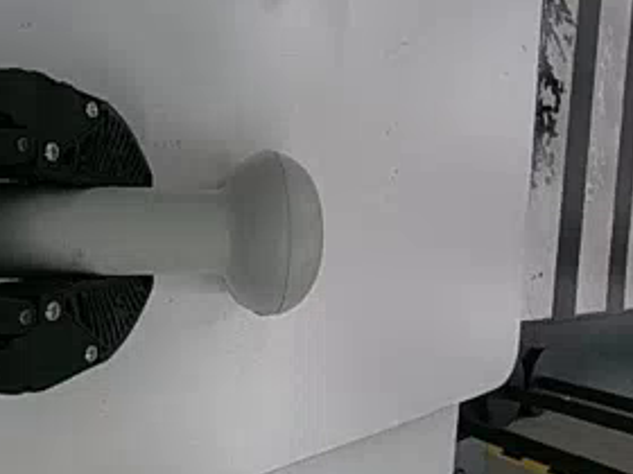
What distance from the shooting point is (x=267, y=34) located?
10.14 inches

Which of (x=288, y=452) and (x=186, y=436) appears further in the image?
(x=288, y=452)

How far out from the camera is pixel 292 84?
272mm

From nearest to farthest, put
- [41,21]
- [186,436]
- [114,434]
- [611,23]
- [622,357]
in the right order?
[41,21]
[114,434]
[186,436]
[611,23]
[622,357]

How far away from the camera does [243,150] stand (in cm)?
25.1

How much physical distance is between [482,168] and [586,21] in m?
2.779

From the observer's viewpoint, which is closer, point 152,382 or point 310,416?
point 152,382

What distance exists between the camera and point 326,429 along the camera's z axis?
312 millimetres

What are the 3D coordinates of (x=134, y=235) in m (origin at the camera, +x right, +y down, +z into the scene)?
(-0.069, -0.001, 0.185)

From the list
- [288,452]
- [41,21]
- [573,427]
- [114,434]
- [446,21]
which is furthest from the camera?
[573,427]

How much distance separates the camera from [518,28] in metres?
0.453

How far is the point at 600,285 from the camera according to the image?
3.022 metres

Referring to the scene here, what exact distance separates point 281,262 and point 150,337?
79 mm

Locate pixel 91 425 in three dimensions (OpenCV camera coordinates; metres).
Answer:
(-0.096, 0.081, 0.208)

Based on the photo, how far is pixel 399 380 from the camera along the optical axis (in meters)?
0.362

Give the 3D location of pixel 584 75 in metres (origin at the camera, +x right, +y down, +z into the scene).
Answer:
(1.436, -0.870, 2.634)

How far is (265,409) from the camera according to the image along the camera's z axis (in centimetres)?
27.5

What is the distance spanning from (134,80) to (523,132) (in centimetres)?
38.2

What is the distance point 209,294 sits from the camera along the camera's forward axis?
24.4 cm

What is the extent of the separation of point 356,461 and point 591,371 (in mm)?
3140

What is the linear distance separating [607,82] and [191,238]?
3.341m

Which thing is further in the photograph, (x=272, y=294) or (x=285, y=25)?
(x=285, y=25)

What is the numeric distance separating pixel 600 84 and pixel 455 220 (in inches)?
116.88
